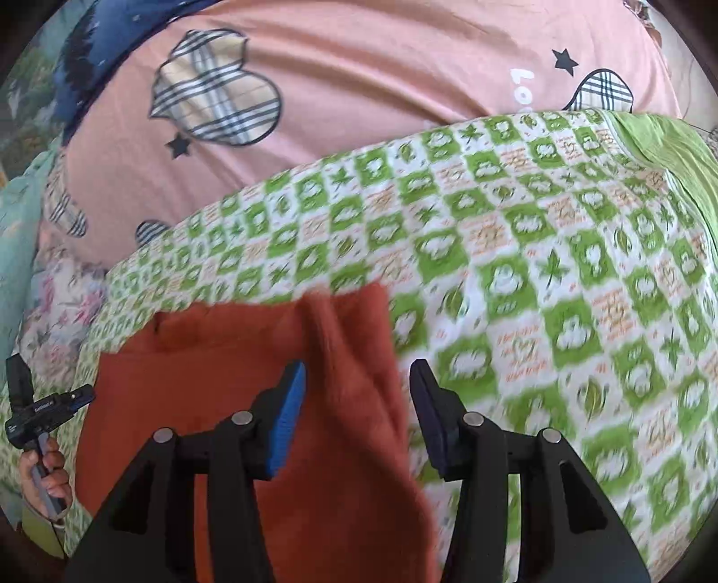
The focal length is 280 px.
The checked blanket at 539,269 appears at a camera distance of 17.3 centimeters.
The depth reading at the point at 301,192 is 32.4 centimeters.
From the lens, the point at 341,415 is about 15.7 centimeters away.
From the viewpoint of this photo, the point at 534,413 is 12.9 centimeters away.
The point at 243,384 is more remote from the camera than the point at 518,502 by 10.8 centimeters.
